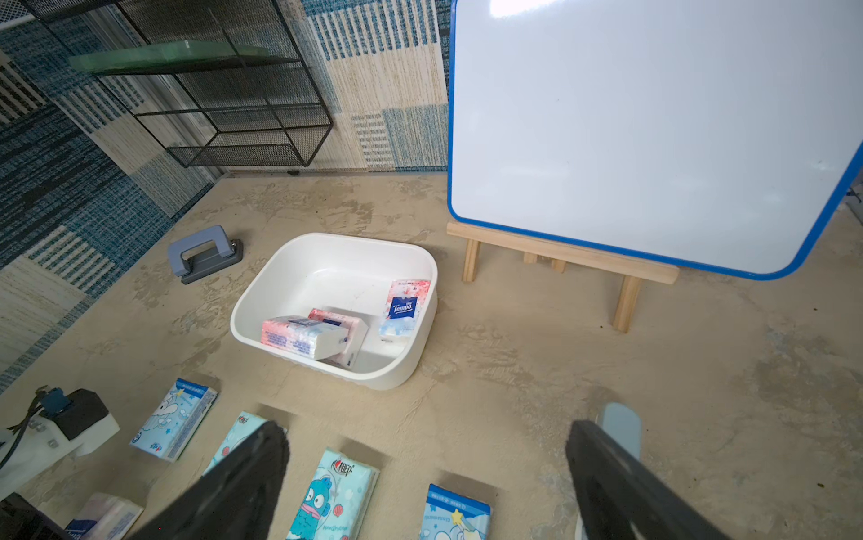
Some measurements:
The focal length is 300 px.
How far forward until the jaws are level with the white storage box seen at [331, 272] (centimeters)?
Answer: 35.3
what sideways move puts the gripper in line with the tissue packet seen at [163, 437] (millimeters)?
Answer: left 294
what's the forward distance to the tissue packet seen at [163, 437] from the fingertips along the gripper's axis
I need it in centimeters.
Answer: 15.7
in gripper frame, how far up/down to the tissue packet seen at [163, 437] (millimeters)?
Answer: down 220
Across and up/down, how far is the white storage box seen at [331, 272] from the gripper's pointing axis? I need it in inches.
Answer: left 6.0 / down 5.1
